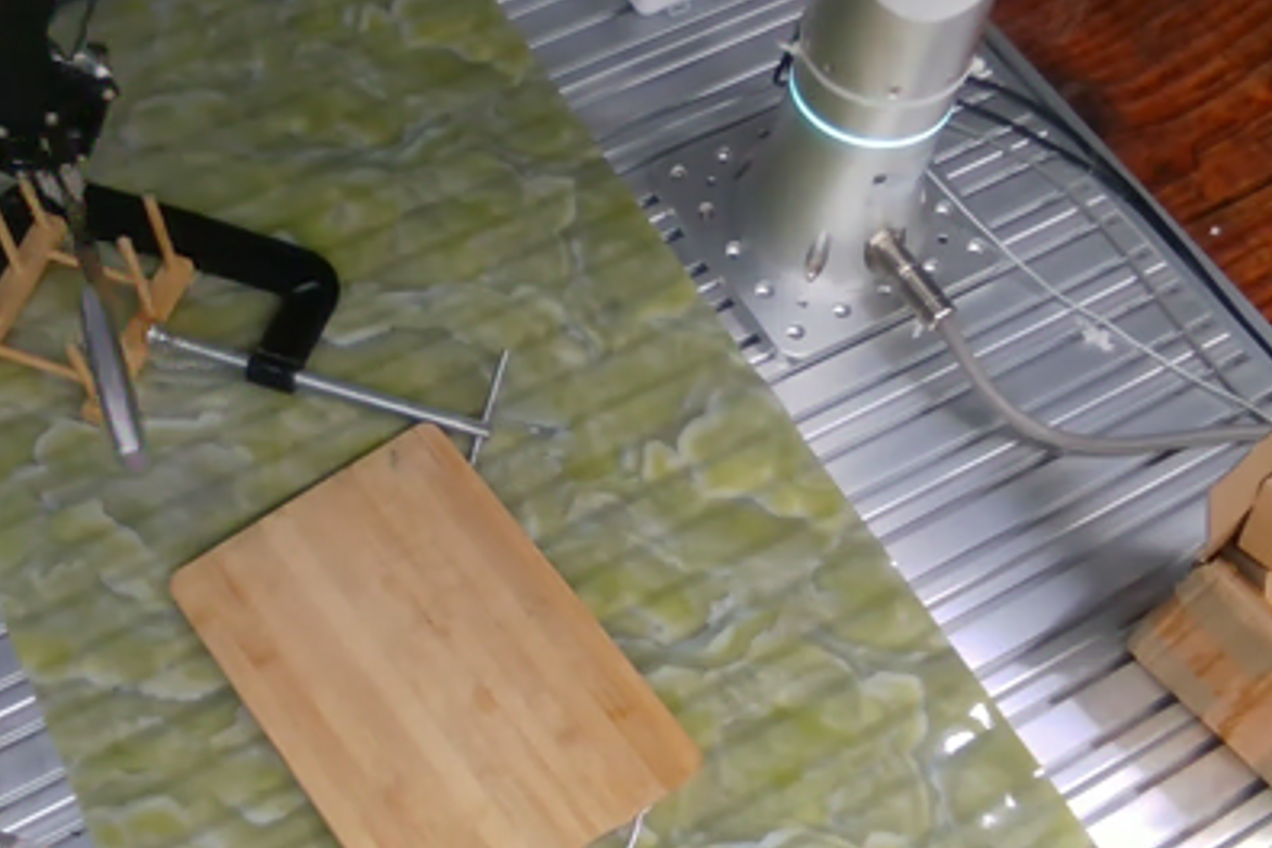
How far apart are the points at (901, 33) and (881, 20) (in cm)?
1.6
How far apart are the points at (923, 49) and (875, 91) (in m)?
0.048
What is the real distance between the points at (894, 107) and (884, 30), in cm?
7.2
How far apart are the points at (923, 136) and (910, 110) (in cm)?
3.9
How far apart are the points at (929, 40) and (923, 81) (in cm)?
4.1
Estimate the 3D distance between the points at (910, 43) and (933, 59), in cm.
2.5
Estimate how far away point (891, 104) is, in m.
1.044
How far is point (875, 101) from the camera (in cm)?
104.4
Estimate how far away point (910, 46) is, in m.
0.996
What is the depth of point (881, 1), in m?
0.971
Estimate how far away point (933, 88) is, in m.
1.037
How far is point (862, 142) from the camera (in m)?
1.081
